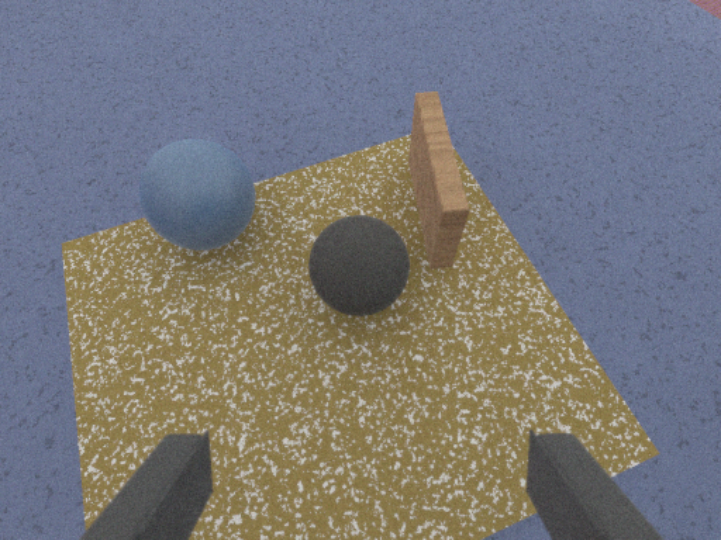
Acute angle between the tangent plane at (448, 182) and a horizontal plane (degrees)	0°
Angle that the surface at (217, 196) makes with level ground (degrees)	52°
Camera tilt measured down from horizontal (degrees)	61°
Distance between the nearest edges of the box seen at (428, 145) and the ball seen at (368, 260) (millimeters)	17 mm
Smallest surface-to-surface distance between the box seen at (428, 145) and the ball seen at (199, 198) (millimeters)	104 mm
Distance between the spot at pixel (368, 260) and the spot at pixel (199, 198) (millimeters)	99 mm
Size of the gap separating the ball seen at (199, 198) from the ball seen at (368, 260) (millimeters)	47 mm
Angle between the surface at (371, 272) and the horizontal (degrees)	39°
